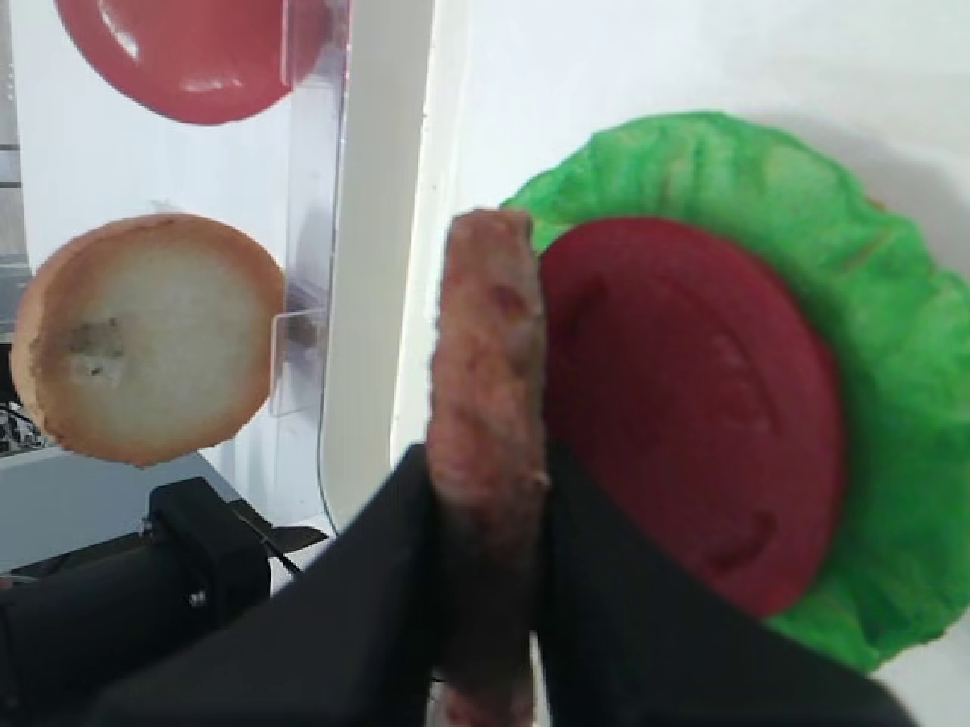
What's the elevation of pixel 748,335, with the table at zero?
1.2 in
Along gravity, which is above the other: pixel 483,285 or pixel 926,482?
pixel 483,285
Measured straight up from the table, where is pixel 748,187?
0.8 in
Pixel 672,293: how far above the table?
1.2 in
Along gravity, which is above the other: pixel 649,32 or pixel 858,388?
pixel 858,388
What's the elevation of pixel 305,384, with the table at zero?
0.0 in
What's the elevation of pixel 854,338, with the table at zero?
0.9 in
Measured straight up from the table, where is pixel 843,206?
0.8 in
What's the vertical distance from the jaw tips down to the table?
2.9 in
